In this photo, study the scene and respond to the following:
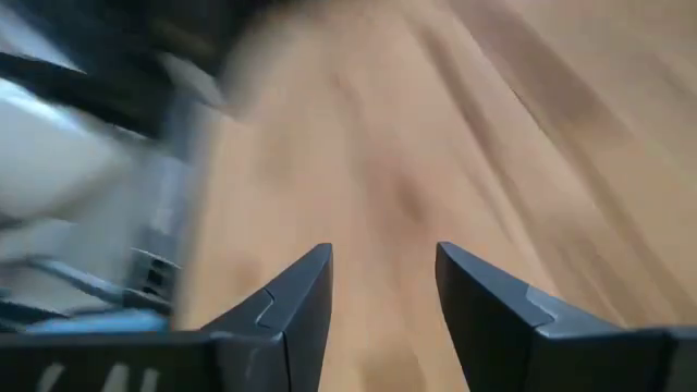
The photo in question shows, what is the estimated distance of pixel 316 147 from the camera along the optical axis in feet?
1.243

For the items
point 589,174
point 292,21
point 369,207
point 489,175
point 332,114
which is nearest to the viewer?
point 589,174

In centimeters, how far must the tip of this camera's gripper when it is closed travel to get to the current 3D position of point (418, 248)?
15.5

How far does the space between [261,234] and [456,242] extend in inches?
7.54

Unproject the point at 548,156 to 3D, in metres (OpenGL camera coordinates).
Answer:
(0.136, 0.030, -0.248)

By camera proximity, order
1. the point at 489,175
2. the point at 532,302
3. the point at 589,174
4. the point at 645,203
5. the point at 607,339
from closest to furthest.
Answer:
1. the point at 607,339
2. the point at 532,302
3. the point at 645,203
4. the point at 589,174
5. the point at 489,175

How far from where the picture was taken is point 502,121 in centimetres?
28.3

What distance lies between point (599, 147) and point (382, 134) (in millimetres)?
176

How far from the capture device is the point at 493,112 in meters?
0.291

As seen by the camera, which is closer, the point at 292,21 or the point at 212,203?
the point at 212,203

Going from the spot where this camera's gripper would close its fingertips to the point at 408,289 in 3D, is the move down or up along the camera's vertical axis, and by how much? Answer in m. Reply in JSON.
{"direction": "down", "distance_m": 0.045}

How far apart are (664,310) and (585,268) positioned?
0.038 meters

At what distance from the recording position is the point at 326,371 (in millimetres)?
243

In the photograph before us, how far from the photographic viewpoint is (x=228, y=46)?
1.989 feet

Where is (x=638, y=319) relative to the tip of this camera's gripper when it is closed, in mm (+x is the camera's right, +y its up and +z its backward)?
(134, -43, -70)

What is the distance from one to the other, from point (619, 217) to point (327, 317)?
20.0cm

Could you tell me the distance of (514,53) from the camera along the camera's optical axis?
31.4 cm

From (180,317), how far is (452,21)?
1.363 feet

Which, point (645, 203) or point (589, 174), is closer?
point (645, 203)

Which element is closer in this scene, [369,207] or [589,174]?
[589,174]

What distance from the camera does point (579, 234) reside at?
0.697ft

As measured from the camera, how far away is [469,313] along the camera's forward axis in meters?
0.082

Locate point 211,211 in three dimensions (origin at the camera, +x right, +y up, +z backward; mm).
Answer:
(-166, -16, -409)

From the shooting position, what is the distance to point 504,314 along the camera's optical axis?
0.067m

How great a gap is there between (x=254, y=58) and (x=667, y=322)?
59.1 cm

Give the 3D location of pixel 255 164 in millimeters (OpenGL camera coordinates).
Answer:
(-118, 39, -416)

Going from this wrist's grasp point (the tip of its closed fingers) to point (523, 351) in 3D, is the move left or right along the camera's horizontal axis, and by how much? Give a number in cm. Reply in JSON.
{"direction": "right", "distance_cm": 1.9}
